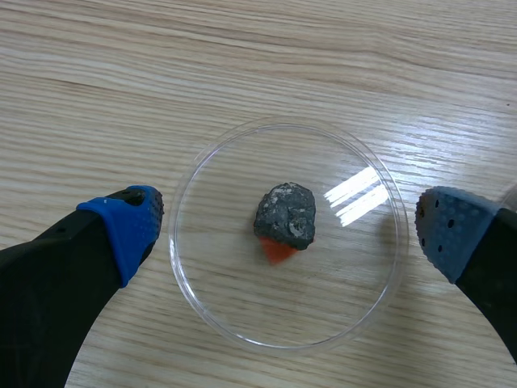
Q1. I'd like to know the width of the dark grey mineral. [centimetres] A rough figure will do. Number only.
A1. 2

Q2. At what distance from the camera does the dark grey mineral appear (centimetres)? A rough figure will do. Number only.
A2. 12

